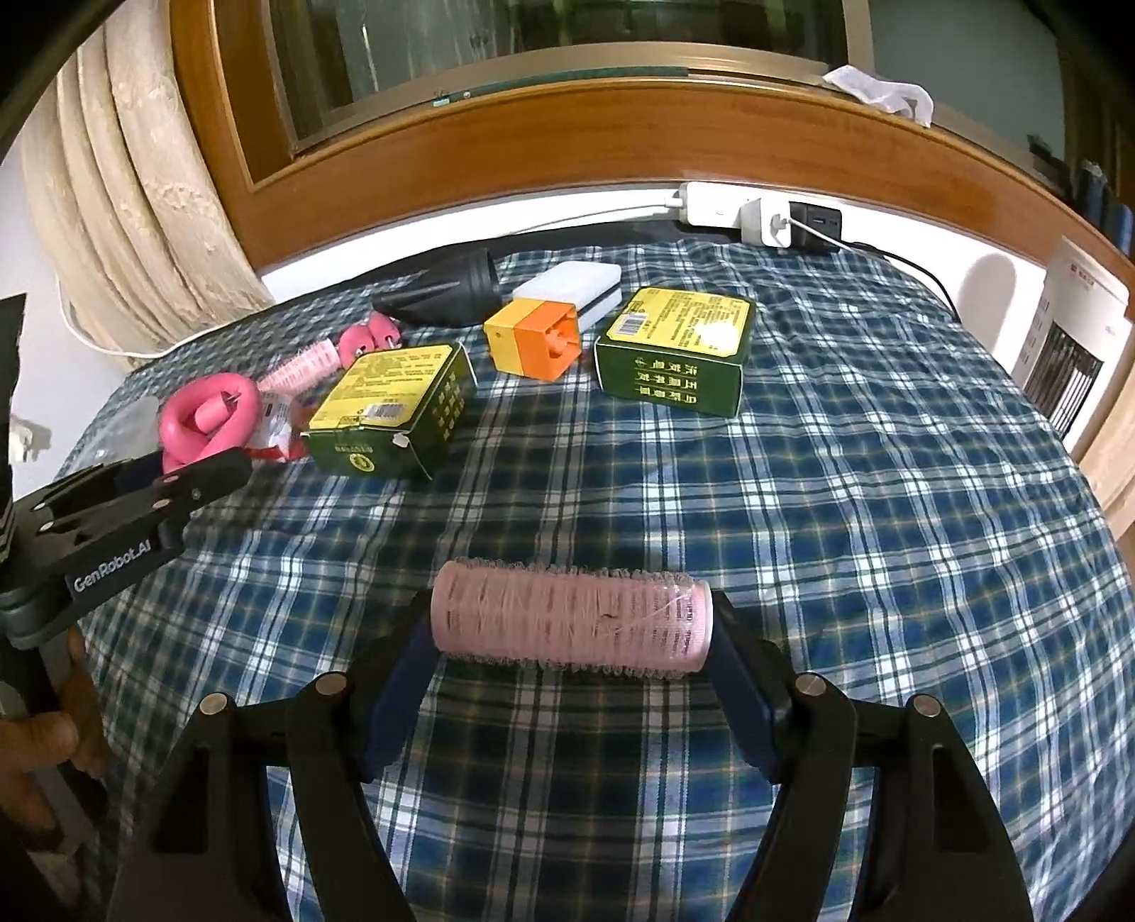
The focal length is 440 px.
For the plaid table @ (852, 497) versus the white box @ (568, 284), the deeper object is the white box.
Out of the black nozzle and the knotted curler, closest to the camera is the knotted curler.
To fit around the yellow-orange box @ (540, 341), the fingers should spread fifty-one millimetres.
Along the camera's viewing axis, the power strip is three hundred nine millimetres out.
